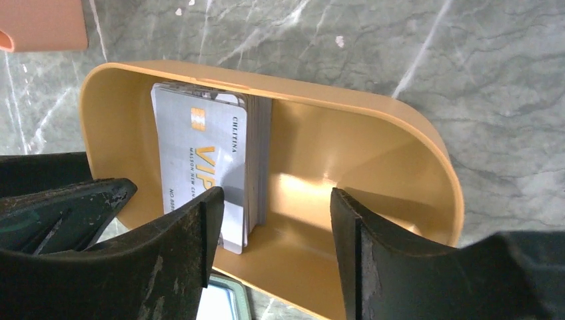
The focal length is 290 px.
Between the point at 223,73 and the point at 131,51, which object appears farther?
the point at 131,51

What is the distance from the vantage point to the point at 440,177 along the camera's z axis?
0.13 meters

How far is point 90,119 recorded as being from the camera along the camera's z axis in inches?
6.04

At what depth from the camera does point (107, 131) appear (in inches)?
6.49

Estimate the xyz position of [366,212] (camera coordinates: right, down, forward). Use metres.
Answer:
(0.029, 0.019, 0.105)

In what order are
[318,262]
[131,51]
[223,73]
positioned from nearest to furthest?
[223,73]
[318,262]
[131,51]

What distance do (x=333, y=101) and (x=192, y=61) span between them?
0.335 ft

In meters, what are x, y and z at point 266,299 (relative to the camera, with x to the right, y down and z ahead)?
(-0.015, 0.104, 0.213)

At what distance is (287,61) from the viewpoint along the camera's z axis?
0.474ft

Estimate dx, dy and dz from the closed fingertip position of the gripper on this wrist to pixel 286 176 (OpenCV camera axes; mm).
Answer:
(5, -9, 14)

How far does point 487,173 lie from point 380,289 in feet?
0.29

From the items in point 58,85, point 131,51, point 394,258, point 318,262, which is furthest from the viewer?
point 58,85

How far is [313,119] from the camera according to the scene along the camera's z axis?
0.15 metres

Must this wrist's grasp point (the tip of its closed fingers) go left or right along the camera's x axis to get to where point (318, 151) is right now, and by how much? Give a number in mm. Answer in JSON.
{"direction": "right", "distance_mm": 22}

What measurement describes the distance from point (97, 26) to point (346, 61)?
0.17 metres

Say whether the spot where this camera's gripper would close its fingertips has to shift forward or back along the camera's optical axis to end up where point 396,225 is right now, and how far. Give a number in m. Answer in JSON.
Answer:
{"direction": "back", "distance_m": 0.057}

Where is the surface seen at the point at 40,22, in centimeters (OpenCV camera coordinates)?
(-14.7, -8.1, 17.0)

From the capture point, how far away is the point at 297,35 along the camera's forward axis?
138 millimetres

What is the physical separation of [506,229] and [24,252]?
0.23 m

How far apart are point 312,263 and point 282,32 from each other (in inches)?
4.85

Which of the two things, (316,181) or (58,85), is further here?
(58,85)

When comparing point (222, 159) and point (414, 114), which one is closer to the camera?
point (414, 114)

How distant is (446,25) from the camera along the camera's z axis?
113mm

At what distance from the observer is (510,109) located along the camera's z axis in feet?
0.38

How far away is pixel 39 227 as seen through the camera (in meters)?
0.14

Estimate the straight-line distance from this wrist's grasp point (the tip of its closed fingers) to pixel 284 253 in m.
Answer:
0.04
